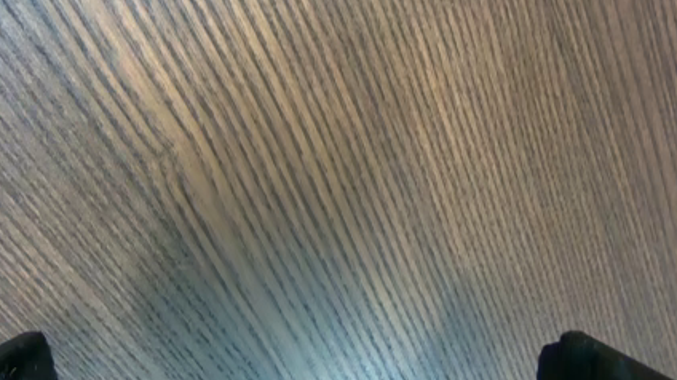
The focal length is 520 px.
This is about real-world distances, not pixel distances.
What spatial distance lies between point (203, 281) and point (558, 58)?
10.3 centimetres

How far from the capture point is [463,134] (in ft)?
0.428

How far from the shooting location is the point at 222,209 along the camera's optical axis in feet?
0.392

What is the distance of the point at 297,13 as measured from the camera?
0.110 metres

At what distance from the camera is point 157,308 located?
12.3 centimetres

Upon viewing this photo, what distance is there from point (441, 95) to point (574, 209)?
0.179ft

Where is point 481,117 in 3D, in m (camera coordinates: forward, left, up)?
(0.130, -0.035, 0.018)

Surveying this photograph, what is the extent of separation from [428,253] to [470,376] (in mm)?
45

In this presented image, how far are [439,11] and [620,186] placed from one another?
0.075 m

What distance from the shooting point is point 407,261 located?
0.453 feet

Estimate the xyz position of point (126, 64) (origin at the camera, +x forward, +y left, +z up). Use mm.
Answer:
(103, 44, 26)

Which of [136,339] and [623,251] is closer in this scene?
[136,339]

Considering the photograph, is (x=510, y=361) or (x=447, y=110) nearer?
(x=447, y=110)

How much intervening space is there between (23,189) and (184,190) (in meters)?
0.033

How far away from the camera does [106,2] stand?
0.099m

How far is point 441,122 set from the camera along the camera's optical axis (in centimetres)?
12.8

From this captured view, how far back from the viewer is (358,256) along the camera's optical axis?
134 mm

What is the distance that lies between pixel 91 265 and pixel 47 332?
0.79 inches

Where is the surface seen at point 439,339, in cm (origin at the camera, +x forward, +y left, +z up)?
(15.0, -2.9, -4.2)

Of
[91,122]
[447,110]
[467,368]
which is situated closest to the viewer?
[91,122]

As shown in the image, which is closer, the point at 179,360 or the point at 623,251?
the point at 179,360

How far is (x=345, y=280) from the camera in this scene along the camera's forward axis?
13.5 cm

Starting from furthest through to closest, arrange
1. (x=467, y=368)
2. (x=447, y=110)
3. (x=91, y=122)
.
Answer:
(x=467, y=368) → (x=447, y=110) → (x=91, y=122)
